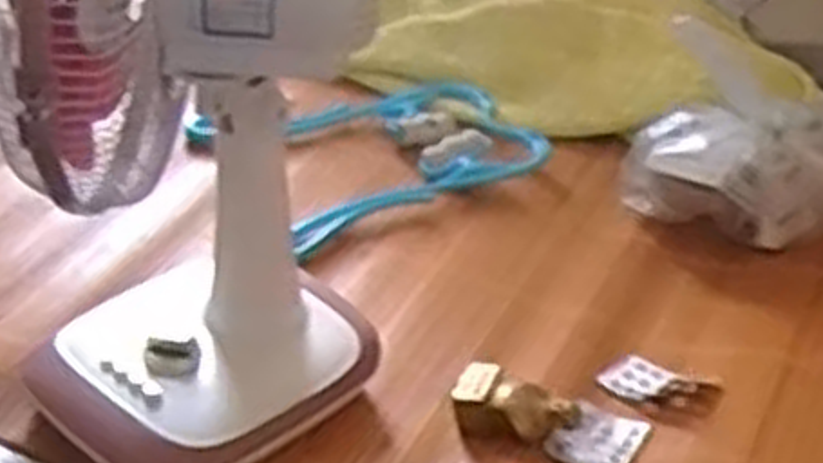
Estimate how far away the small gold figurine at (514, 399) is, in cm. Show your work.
Edge pixels: (460, 373), (569, 425)
True size ~ 9.5 cm
Size in pixels = sqrt((569 - 460)**2 + (425 - 373)**2) = 121 px
Focal length ~ 1310 px
Depth = focal length * true size / size in pixels = 1310 * 9.5 / 121 = 102.9 cm
